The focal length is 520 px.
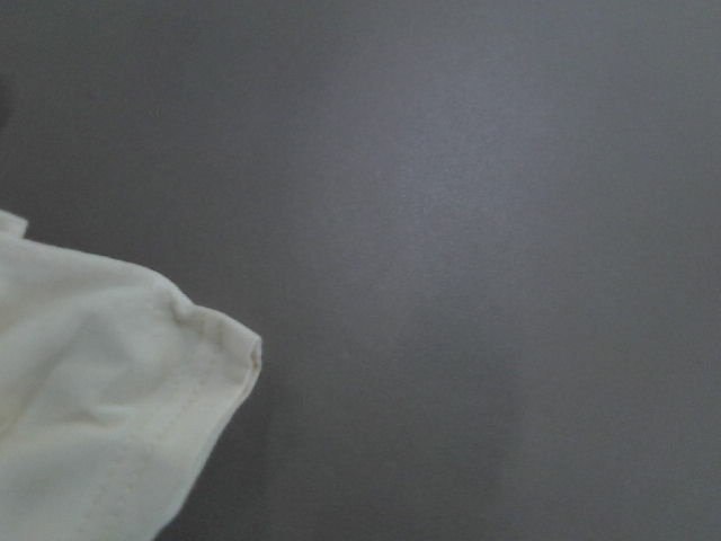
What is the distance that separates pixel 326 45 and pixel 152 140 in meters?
0.078

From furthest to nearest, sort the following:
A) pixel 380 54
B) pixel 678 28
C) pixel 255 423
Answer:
1. pixel 678 28
2. pixel 380 54
3. pixel 255 423

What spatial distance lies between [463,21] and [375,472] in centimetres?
18.8

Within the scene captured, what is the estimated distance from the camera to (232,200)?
0.184 metres

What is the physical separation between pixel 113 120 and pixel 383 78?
0.337ft

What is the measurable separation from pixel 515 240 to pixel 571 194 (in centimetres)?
3.6

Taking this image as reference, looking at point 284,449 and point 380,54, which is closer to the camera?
point 284,449

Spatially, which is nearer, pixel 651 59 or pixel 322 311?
pixel 322 311

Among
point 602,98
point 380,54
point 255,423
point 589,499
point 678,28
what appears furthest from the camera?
point 678,28

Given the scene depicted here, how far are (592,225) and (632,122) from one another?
5.9cm

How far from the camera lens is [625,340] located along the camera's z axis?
0.210 metres

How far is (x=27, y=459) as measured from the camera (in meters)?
0.141

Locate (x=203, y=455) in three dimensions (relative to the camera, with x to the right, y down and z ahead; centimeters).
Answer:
(-4.5, 5.3, 14.9)

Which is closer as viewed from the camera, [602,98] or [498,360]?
[498,360]

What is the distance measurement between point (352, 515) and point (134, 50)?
0.178m

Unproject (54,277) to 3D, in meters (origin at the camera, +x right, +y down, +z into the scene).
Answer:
(-0.093, 0.003, 0.158)

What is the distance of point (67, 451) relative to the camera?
143 mm

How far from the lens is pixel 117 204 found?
0.568 ft

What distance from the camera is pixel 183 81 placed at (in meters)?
0.189

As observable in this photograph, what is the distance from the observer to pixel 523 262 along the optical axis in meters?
0.207

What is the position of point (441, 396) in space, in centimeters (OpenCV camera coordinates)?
(2.8, 4.5, 18.6)

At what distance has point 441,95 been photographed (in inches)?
8.49

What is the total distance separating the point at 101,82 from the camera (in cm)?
18.1
